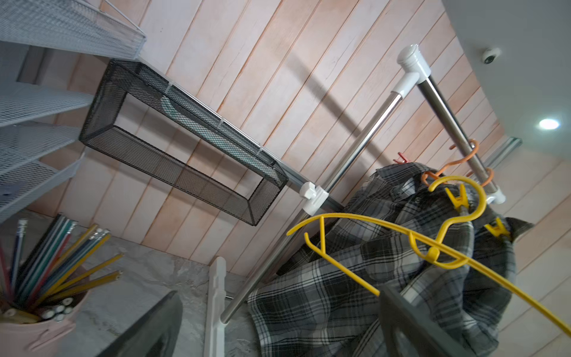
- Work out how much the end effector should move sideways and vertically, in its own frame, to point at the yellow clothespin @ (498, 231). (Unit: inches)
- right: 15in / down: 5in
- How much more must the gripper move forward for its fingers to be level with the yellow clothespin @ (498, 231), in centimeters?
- 21cm
